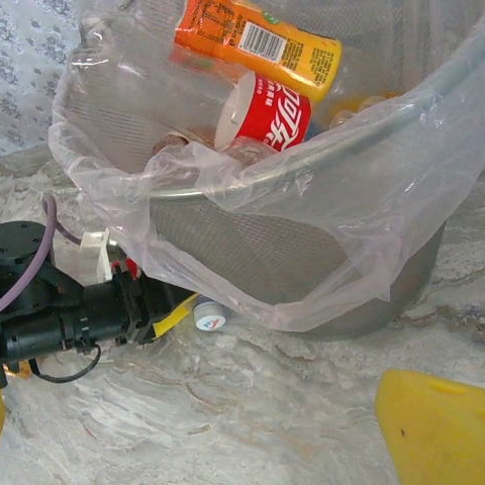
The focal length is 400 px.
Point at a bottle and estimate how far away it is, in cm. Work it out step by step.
Position in the image: (124, 68)
Opposite edges: (172, 128), (204, 57)
Size in pixels = √((204 - 172)² + (128 - 57)²) = 78 px
Actual size ≈ 6.5 cm
Distance from the camera = focal length × actual size / size in pixels = 400 × 6.5 / 78 = 33.3 cm
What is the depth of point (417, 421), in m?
0.079
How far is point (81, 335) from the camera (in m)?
0.336
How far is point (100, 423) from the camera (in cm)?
44.4
